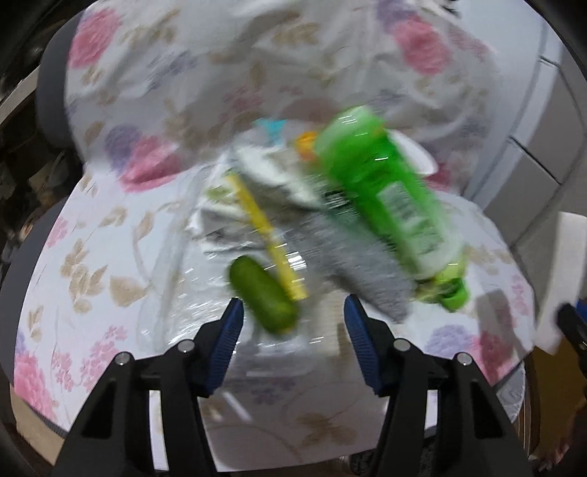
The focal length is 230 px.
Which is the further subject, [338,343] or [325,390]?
[338,343]

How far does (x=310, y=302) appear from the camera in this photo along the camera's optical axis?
177mm

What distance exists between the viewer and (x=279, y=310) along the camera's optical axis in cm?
13.0

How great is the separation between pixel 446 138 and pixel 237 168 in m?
0.373

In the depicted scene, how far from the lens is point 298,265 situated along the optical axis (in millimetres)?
145

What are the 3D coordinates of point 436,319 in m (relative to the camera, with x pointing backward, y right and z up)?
(-0.182, 0.141, -0.071)

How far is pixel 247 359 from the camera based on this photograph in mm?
143

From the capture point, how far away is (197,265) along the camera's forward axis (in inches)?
7.35

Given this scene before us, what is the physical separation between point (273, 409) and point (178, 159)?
313 mm

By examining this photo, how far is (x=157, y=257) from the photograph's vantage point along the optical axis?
0.624 ft

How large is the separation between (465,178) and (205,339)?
516mm

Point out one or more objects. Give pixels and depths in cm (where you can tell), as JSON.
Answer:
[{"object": "floral cloth", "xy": [92, 257]}, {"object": "small green fruit", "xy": [262, 295], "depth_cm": 13.5}, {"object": "yellow stick", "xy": [266, 235], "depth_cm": 14.6}, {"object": "green bottle", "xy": [385, 198], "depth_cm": 15.7}, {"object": "clear plastic tray", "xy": [176, 294]}, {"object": "grey wrapper", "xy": [361, 272], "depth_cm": 16.1}]

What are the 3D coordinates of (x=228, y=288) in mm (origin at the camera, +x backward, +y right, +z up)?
(-176, -52, -33)

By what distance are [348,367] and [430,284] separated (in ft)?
0.341

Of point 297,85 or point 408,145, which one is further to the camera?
point 408,145

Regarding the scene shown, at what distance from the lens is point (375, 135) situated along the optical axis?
0.142 m

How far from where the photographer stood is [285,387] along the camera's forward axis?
0.136m

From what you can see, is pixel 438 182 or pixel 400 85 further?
pixel 438 182
